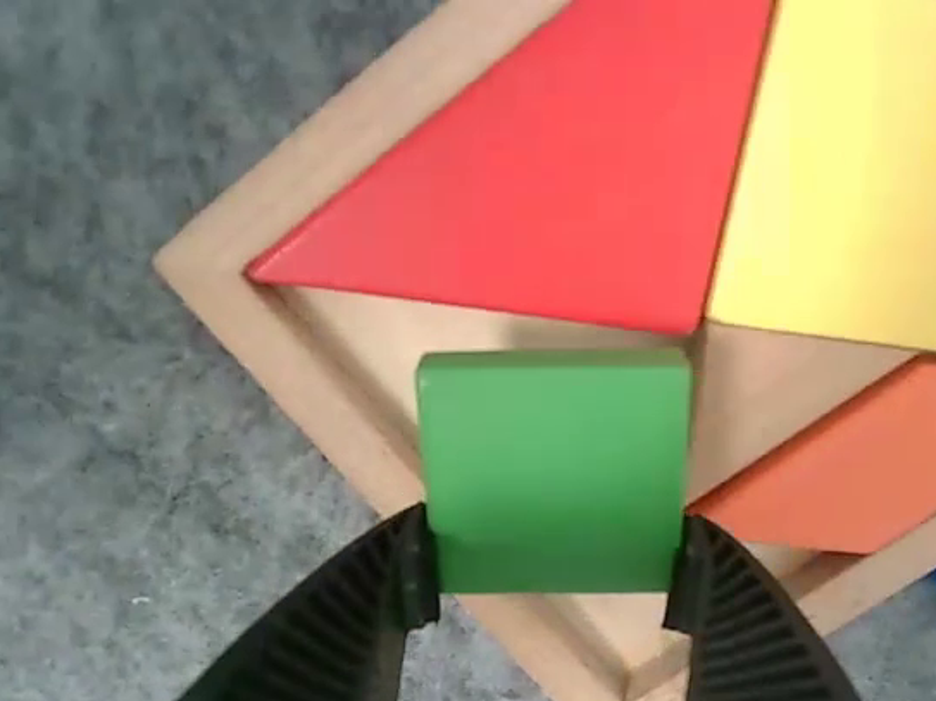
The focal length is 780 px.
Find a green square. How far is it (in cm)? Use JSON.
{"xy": [555, 464], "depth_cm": 11.1}
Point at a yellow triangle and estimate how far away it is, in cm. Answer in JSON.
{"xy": [874, 188], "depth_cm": 11.5}
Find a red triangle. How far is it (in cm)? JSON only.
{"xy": [549, 164], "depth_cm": 11.4}
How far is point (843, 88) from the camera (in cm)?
11.0
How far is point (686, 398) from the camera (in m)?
0.108
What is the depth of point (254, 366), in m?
0.123
